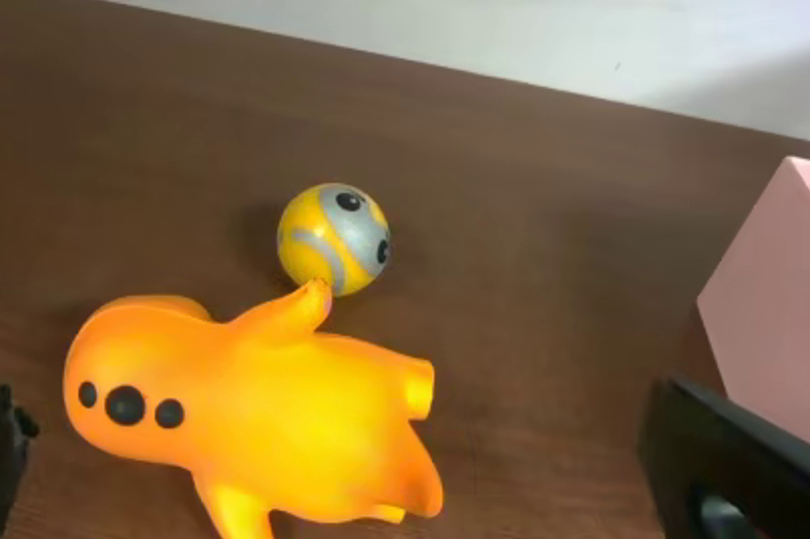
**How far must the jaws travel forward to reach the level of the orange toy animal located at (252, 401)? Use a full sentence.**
The approach depth from the fingertips to the orange toy animal located at (252, 401) is about 9 centimetres.

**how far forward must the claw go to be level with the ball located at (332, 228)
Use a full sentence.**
The along-axis distance from the fingertips to the ball located at (332, 228) works out to 20 centimetres.

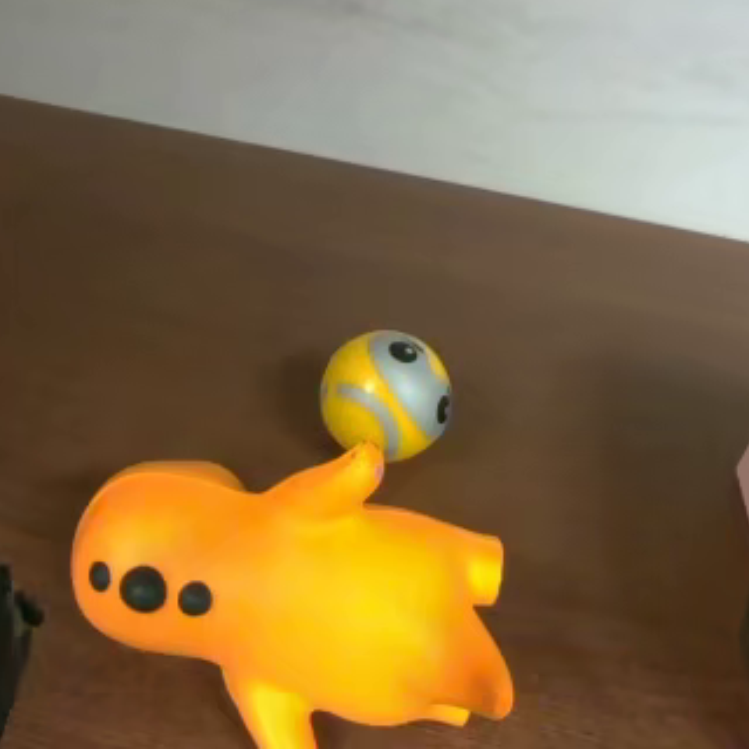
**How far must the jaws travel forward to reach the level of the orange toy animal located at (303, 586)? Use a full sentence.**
The approach depth from the fingertips to the orange toy animal located at (303, 586) is about 9 centimetres.

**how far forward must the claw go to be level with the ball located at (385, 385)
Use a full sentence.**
The along-axis distance from the fingertips to the ball located at (385, 385) works out to 19 centimetres.

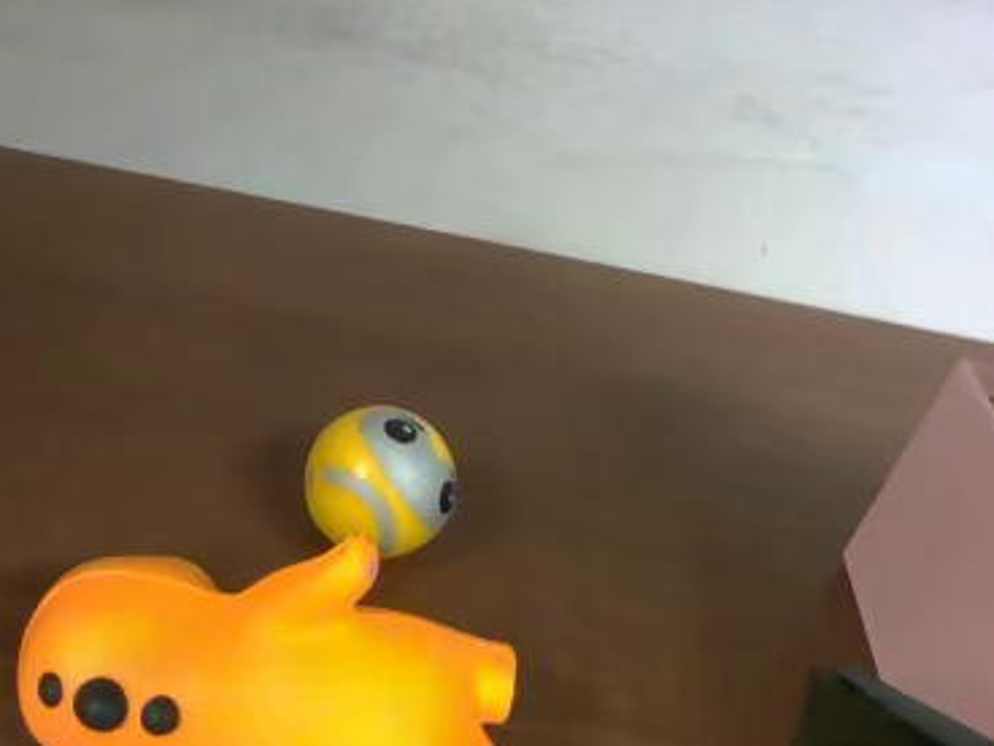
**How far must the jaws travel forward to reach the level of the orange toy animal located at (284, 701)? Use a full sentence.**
The approach depth from the fingertips to the orange toy animal located at (284, 701) is about 9 centimetres.

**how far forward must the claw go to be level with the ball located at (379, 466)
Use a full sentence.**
The along-axis distance from the fingertips to the ball located at (379, 466) works out to 20 centimetres.

